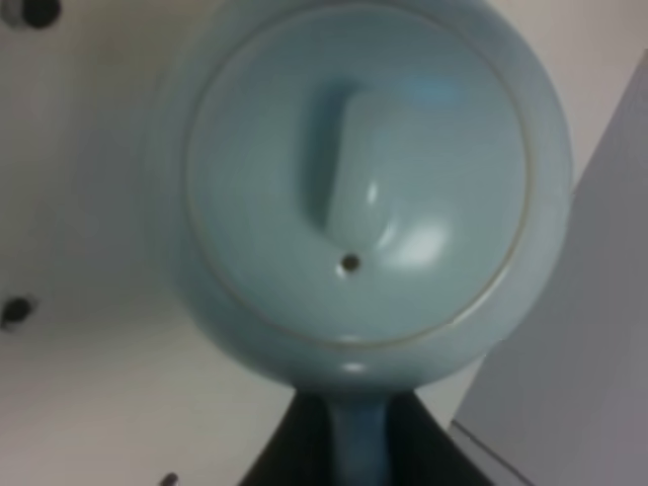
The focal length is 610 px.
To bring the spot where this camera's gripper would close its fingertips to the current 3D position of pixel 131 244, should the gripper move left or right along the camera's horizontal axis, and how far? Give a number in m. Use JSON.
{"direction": "left", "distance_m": 0.065}

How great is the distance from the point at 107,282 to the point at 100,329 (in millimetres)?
18

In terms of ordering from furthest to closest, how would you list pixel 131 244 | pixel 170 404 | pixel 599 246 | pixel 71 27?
pixel 599 246
pixel 170 404
pixel 131 244
pixel 71 27

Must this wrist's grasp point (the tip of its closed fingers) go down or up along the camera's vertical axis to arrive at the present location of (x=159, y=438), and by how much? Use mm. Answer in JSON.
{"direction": "down", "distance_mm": 45}

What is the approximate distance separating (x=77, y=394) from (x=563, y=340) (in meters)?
0.374

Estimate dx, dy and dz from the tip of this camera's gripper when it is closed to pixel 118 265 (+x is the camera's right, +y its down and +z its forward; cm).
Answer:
(-6.9, -2.5, 7.3)

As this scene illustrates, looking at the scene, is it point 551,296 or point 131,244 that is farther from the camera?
point 551,296

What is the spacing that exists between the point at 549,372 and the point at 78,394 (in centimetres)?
37.7

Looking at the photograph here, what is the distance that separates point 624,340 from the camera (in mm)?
446

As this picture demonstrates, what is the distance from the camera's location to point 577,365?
1.533 feet

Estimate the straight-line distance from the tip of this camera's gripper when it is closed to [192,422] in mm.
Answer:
146

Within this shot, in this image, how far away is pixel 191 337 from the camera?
0.225 meters

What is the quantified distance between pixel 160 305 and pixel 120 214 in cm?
3.9

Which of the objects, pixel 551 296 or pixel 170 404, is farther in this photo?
pixel 551 296

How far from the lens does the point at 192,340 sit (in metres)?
0.227

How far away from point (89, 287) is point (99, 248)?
0.044 ft

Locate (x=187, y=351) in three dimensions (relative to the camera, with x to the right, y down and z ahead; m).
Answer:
(-0.050, 0.039, 0.228)

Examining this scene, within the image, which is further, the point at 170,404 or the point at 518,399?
the point at 518,399

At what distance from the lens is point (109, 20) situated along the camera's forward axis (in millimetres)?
157

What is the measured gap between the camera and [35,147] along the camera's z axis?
0.527 feet

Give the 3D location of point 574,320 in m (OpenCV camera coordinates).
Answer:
(0.189, 0.055, 0.462)

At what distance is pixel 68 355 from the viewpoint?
19.7 centimetres

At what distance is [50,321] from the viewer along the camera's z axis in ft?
0.613

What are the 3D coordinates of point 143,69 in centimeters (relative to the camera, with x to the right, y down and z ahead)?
(-4.9, -4.9, 16.8)

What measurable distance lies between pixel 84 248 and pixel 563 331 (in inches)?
15.22

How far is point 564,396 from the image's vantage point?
47.5 cm

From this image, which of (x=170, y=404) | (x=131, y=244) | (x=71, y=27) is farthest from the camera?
(x=170, y=404)
